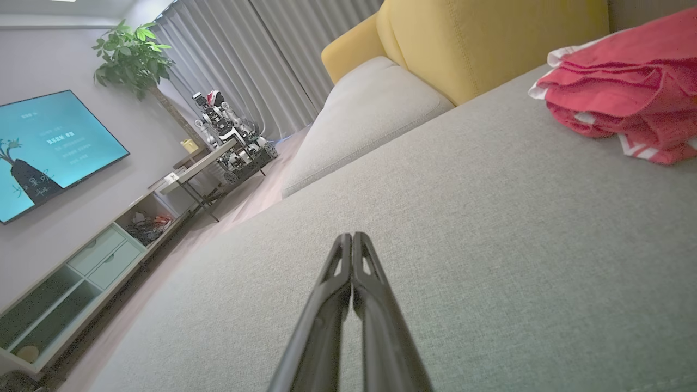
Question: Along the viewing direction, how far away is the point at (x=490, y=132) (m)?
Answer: Its depth is about 0.349 metres.

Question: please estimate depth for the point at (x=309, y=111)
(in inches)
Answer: I'd say 161.5 inches.

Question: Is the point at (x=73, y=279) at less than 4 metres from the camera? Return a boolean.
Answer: true

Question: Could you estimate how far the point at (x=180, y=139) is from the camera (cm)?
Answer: Its depth is about 355.0 centimetres.

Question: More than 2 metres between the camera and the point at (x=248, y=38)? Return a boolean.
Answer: true

